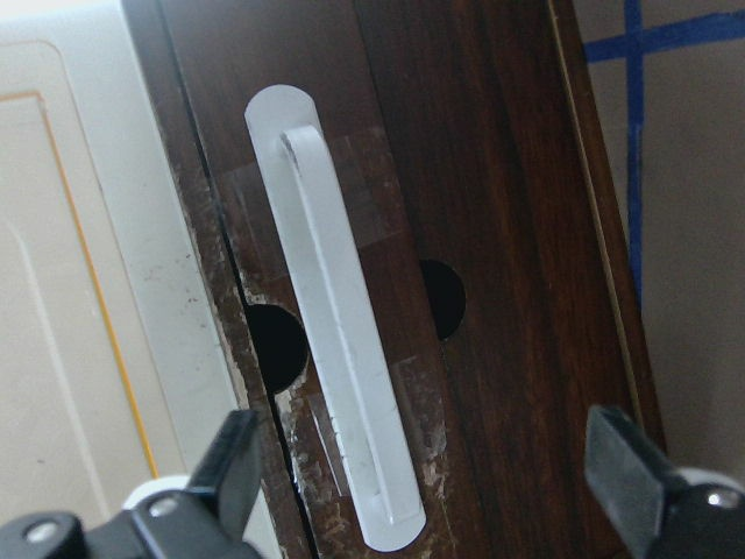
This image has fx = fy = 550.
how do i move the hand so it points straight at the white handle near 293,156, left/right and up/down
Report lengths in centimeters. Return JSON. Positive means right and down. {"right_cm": -4.5, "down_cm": -7.3}
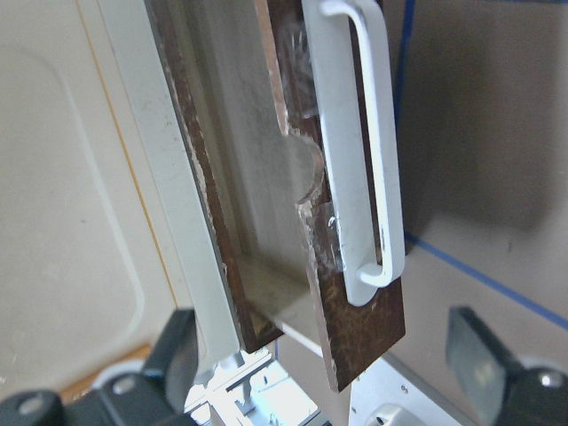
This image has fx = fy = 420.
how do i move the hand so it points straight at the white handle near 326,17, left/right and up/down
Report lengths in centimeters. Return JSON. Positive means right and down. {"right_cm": 0.4, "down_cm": -12.2}
